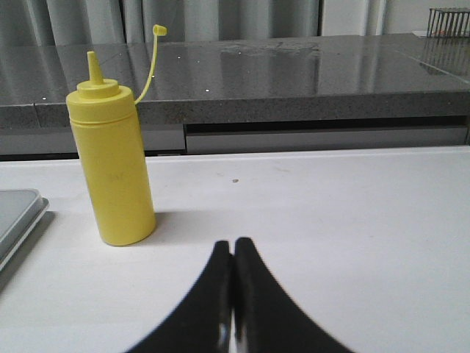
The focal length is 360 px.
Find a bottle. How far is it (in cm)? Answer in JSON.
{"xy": [105, 125], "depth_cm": 33.1}
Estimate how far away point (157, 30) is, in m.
0.331
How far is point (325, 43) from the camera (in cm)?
97.0
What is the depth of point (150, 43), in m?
1.093
